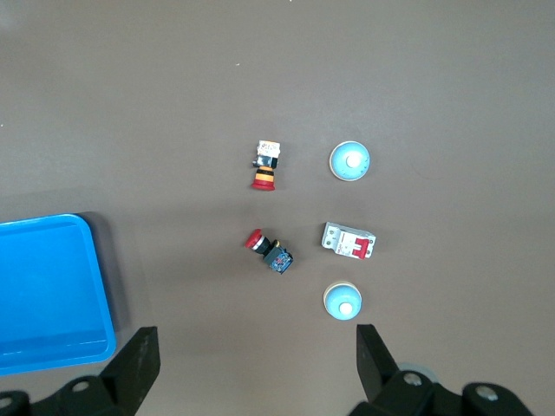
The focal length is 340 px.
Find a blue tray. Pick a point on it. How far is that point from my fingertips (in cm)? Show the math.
Where the fingertips would meet: pixel (257, 331), depth ≈ 16.4 cm
Blue tray: pixel (55, 314), depth ≈ 59.6 cm
Forward = object depth - fingertip depth = 59.6 - 16.4 = 43.2 cm
Right of the fingertips ≈ -39.2 cm
Down from the fingertips ≈ 12.9 cm
Total distance = sqrt(forward^2 + right^2 + down^2) = sqrt(43.2^2 + (-39.2)^2 + 12.9^2) = 59.7 cm
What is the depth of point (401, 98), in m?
0.539
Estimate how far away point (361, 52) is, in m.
0.530
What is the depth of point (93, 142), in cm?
55.7
